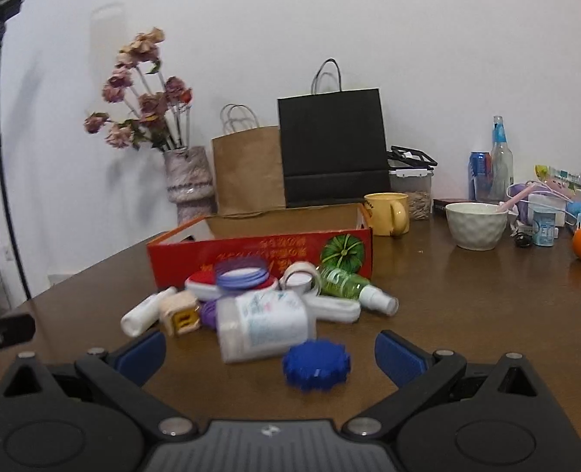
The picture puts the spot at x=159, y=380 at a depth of 9.7 inches.
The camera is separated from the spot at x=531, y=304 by 11.4 inches.
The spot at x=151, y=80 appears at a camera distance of 35.1 inches.
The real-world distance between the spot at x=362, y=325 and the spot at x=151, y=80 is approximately 38.8 inches.
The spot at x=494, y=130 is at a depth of 28.4 inches.
